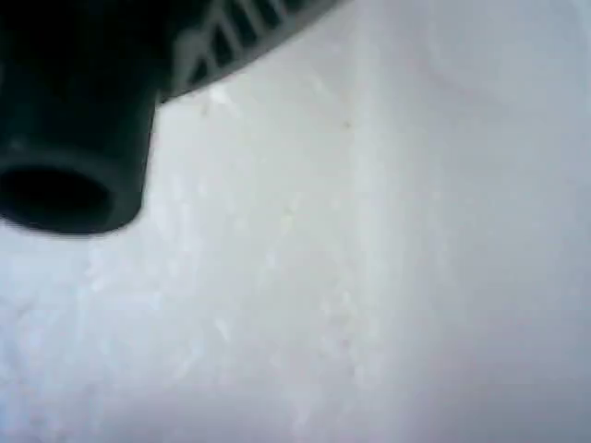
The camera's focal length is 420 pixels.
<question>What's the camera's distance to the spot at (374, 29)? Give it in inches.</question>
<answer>The spot at (374, 29) sits about 6.6 inches away.</answer>
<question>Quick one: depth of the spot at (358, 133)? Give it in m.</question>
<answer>0.188 metres or so.</answer>
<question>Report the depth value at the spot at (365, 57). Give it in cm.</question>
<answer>Depth: 17.3 centimetres.</answer>
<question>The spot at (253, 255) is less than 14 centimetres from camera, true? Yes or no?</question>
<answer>No.</answer>
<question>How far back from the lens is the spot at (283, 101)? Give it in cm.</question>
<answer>Looks like 18.3 centimetres.</answer>
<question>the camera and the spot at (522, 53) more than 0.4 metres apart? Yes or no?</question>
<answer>No.</answer>
